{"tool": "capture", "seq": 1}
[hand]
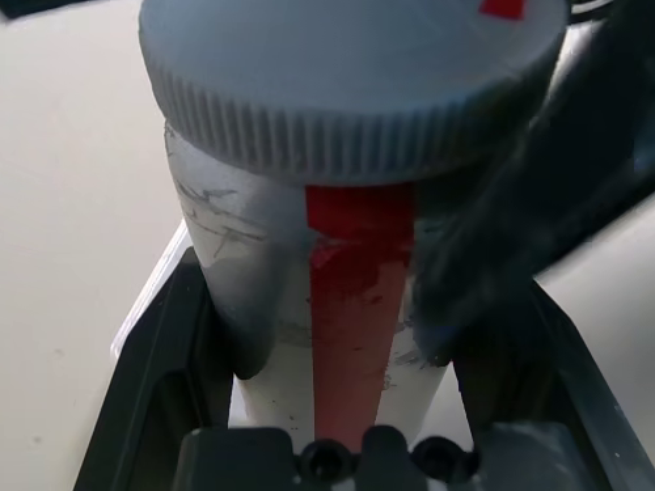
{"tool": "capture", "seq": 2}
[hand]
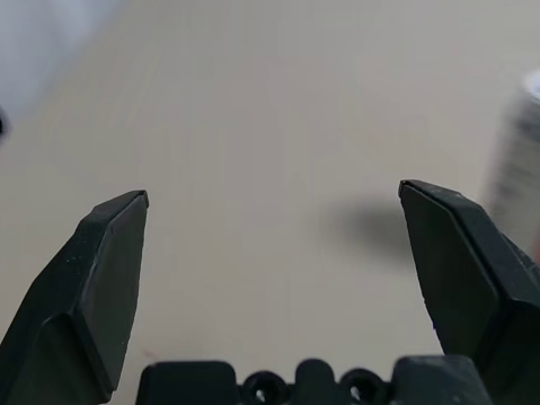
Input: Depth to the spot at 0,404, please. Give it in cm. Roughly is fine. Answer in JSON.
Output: {"value_cm": 6}
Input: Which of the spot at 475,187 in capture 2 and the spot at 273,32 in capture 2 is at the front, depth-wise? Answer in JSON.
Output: {"value": "spot at 475,187 in capture 2"}
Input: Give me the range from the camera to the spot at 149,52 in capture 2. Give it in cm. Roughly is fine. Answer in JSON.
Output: {"value_cm": 60}
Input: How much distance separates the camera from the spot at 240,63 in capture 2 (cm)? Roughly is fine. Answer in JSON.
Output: {"value_cm": 54}
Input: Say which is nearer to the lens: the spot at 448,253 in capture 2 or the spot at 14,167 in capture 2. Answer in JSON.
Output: {"value": "spot at 448,253 in capture 2"}
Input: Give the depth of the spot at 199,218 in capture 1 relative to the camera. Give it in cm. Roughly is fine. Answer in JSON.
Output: {"value_cm": 7}
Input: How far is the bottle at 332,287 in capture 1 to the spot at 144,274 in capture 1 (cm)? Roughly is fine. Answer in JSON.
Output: {"value_cm": 22}
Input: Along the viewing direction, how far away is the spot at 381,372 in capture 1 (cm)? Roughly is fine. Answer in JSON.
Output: {"value_cm": 9}
